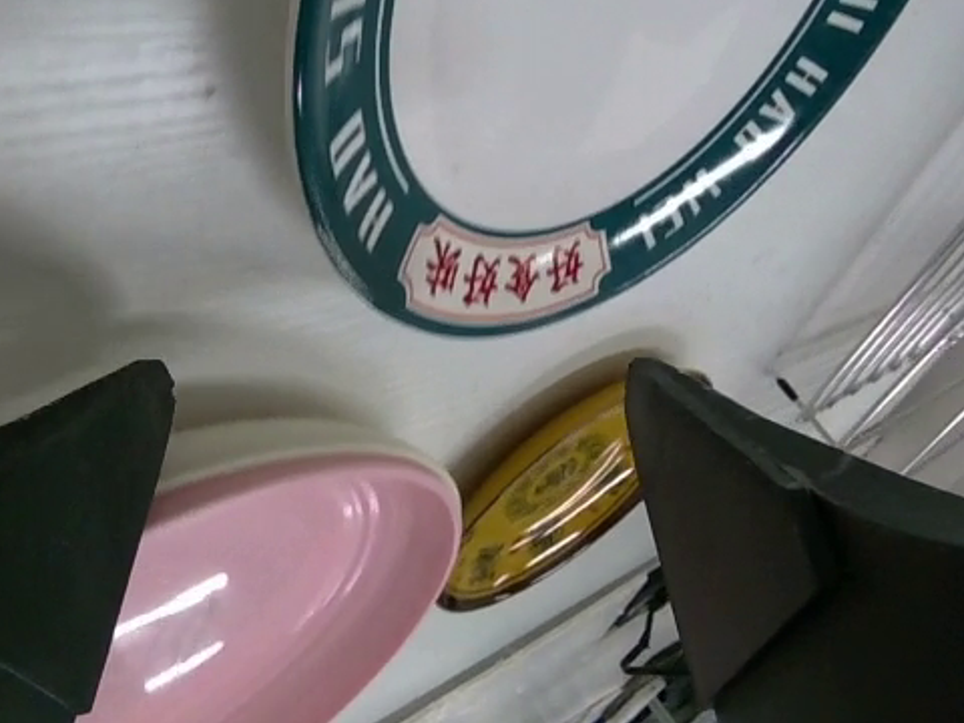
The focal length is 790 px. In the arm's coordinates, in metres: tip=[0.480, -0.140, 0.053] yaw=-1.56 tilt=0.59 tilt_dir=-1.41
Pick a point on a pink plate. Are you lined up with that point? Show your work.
Pink plate: at (286, 577)
Where the gripper would land: (308, 269)
Gap right in the image ≈ -0.025 m
Gap up in the image ≈ -0.114 m
Image right, in the arm's axes = (cos(yaw), sin(yaw)) = (cos(-1.56), sin(-1.56)) = (0.011, -1.000)
Image up, in the arm's axes = (-sin(yaw), cos(yaw)) = (1.000, 0.011)
Move = gap right · image right + gap up · image up = -0.025 · (0.011, -1.000) + (-0.114) · (1.000, 0.011) = (-0.114, 0.024) m
New position = tip + move = (0.480, -0.140) + (-0.114, 0.024) = (0.366, -0.116) m
Length of the move = √((-0.114)² + 0.024²) = 0.116 m
Lined up (within 0.02 m)? 0.116 ≥ 0.02, so no
